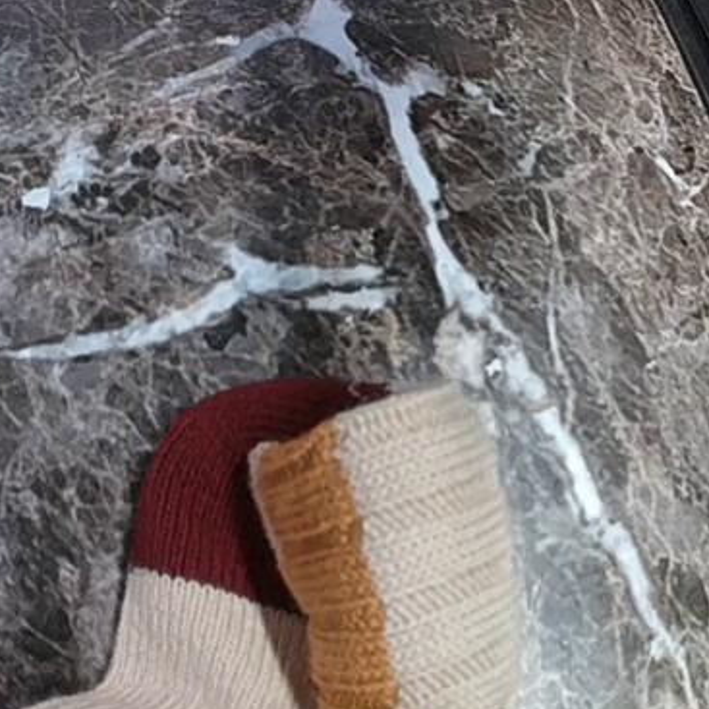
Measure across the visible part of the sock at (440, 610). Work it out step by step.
Physical size ~ 3.0 cm
Opposite edges: (309, 641), (514, 593)
Size in pixels = sqrt((514 - 309)**2 + (641 - 593)**2) = 211 px
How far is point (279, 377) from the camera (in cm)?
11.4
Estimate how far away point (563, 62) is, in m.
0.16
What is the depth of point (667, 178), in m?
0.16
